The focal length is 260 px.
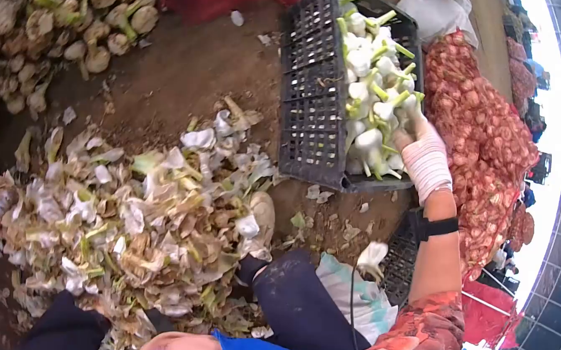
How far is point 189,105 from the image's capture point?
53.1cm

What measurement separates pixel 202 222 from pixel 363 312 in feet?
1.681

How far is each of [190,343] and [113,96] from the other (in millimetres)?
499

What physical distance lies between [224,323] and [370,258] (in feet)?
1.377

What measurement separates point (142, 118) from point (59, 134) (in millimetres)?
194

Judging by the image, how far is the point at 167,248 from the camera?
1.544 feet

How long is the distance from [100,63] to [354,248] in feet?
3.018

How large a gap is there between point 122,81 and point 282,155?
0.419 m

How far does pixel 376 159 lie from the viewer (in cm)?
53.8

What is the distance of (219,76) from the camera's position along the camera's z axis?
55.2cm

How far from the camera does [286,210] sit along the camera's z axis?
0.704 m

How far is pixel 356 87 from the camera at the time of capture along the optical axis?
440 millimetres

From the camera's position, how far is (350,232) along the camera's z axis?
32.90 inches

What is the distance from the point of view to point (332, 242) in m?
0.802

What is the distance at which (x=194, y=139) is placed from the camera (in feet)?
1.731

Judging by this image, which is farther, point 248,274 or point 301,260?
point 248,274

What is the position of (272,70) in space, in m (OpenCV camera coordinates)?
(-0.016, -0.264, 0.608)

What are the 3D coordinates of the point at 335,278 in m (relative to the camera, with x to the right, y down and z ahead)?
(0.182, 0.329, 0.767)

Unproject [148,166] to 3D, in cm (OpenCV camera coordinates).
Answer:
(-26.6, -1.9, 47.3)
